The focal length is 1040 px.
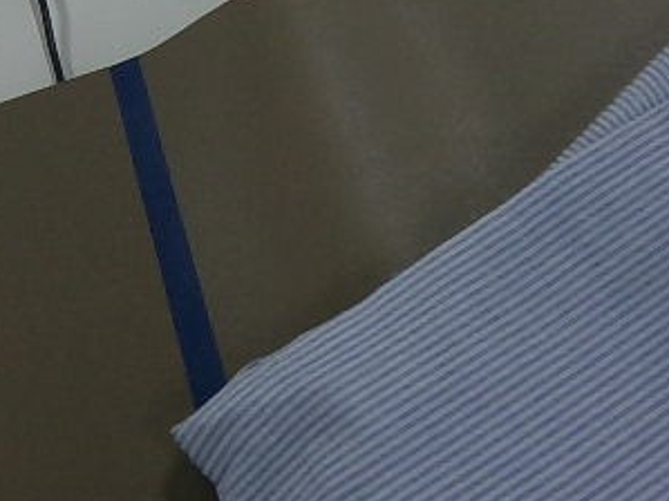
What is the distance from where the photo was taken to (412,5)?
0.325m

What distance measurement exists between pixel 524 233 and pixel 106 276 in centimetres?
12.0

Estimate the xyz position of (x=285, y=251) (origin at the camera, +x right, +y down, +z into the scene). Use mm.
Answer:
(-14, 0, 296)

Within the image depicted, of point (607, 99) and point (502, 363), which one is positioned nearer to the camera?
point (502, 363)

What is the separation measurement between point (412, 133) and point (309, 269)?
5.2 centimetres

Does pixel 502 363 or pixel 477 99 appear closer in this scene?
pixel 502 363

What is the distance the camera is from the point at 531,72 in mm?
311

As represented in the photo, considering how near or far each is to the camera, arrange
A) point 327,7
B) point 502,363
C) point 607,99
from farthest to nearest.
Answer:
point 327,7
point 607,99
point 502,363

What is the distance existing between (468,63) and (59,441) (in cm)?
16.0

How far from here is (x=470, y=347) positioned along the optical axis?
25.2cm

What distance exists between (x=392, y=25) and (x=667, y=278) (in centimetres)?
11.7

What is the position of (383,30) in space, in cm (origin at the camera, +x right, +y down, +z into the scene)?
(1.6, -6.9, 32.3)

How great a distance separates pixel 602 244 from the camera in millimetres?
262

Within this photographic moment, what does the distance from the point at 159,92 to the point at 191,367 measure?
0.092 metres

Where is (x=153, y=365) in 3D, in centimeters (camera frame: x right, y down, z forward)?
(-4.9, 3.1, 28.7)

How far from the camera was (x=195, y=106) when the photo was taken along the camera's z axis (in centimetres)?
32.0

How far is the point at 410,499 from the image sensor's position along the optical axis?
9.53 inches

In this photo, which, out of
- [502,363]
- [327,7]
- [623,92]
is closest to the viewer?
[502,363]

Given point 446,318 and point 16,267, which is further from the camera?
point 16,267

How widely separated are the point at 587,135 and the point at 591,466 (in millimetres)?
86

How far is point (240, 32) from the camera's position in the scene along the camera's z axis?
0.328 meters

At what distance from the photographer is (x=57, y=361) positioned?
0.291 metres

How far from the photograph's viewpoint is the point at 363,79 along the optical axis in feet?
1.036
